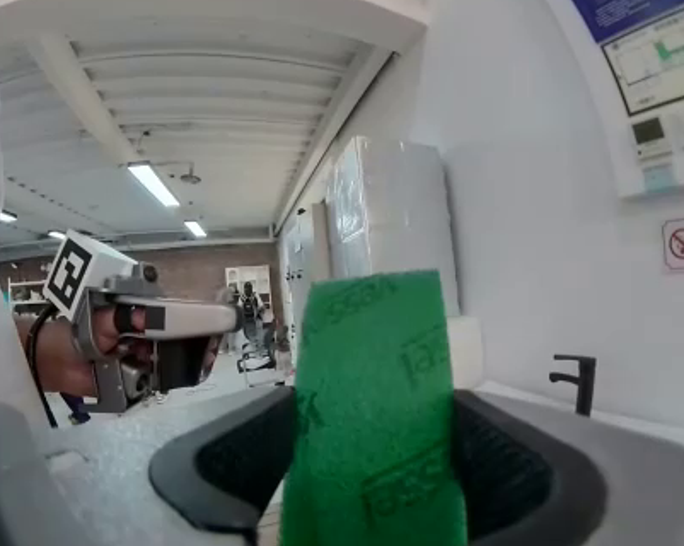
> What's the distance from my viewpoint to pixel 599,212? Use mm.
459 mm
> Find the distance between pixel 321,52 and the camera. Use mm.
1452 mm
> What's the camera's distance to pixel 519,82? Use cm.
60 cm
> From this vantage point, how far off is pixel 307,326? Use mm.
113 mm
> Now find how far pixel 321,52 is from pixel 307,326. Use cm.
206 cm
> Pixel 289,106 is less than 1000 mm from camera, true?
no
